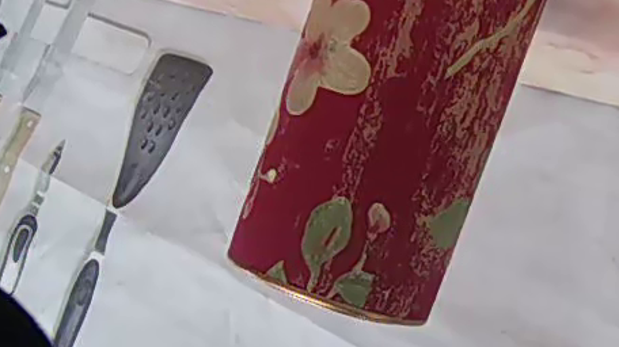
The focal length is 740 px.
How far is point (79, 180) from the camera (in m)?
0.787
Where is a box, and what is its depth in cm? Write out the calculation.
Pixel: (388, 106)
Edges: (288, 69), (495, 141)
Size in the image = √((495 - 288)² + (141 - 69)²) = 219 px
Actual size ≈ 9.5 cm
Depth = focal length × actual size / size in the image = 740 × 9.5 / 219 = 32.1 cm
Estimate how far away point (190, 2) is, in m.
0.747
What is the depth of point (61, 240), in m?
0.784
